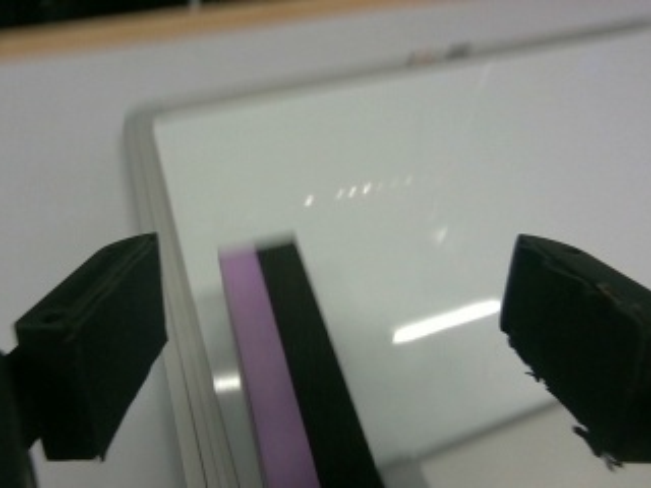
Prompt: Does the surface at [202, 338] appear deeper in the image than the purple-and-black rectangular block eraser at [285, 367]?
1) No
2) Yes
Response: 2)

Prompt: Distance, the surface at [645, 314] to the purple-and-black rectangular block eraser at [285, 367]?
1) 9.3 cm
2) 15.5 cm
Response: 1)

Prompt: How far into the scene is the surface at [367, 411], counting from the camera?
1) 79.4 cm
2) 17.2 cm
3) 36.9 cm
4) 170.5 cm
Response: 2)

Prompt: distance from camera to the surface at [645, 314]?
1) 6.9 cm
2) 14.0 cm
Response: 1)

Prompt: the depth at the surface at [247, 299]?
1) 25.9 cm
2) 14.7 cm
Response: 2)

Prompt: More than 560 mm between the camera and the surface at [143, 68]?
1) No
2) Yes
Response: 1)

